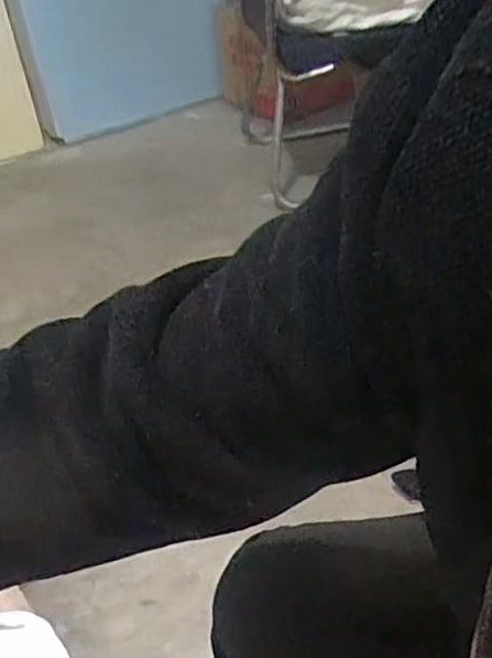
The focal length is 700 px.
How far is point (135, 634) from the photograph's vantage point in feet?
3.072

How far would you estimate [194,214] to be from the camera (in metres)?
2.021

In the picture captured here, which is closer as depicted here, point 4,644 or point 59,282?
point 4,644

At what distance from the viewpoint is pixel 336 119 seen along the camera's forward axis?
2.213 m

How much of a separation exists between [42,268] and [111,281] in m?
0.178

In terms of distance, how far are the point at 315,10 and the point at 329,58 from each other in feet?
0.440

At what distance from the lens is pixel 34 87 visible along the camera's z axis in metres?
2.309

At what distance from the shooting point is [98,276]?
6.239ft

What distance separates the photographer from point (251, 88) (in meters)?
2.195

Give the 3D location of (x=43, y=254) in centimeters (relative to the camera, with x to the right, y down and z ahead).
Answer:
(-53.3, -19.2, 193.6)

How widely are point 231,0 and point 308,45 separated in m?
0.496

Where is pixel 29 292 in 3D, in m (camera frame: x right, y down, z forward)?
(-0.554, -0.088, 1.868)

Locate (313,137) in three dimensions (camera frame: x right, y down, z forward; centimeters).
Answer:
(19.8, -55.0, 210.4)

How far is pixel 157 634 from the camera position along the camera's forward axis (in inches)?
36.92

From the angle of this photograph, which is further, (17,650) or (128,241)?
(128,241)

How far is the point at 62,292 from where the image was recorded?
1901mm

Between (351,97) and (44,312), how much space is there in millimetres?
1171

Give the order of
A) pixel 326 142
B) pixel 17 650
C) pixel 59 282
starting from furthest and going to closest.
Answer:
pixel 326 142
pixel 59 282
pixel 17 650

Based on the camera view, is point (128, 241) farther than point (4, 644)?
Yes

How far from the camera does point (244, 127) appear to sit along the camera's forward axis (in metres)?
2.268

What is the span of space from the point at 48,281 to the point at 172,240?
1.163ft

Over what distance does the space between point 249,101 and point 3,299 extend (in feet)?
3.092

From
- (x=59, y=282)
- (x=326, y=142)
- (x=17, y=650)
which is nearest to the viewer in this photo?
(x=17, y=650)
